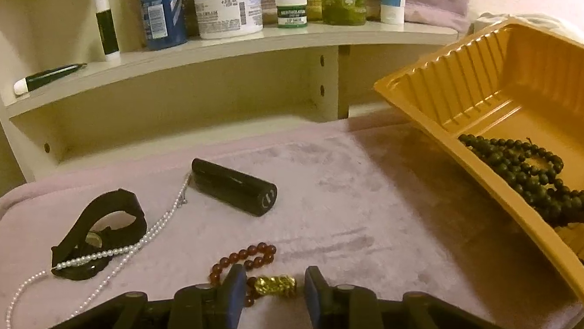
Of the two, the gold charm at (274, 285) and the shelf at (241, 45), the one nearest the camera is the gold charm.
The estimated distance from the tray at (501, 102) to the shelf at (241, 45) is 26 cm.
Along the camera's viewing axis, the black cylinder at (233, 186) is 22 cm out.
The distance of the black cylinder at (233, 186) from the gold charm at (274, 285) is about 8 cm.
